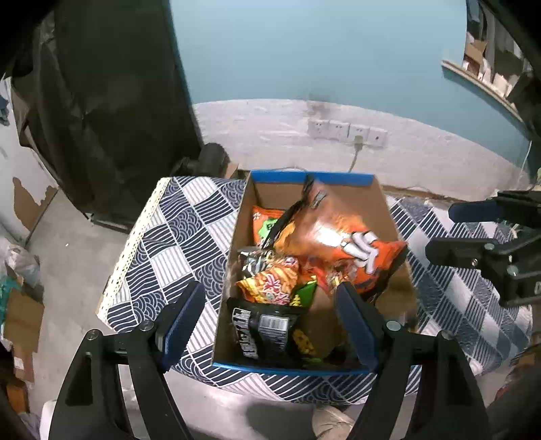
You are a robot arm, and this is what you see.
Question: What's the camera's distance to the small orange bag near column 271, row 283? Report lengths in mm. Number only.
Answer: 228

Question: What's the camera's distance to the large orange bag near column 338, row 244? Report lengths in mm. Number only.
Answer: 190

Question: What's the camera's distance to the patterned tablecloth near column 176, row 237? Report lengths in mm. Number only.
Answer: 415

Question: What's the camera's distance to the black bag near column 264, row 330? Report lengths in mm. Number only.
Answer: 199

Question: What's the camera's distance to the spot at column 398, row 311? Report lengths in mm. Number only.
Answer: 209

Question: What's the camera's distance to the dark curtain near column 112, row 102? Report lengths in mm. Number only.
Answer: 367

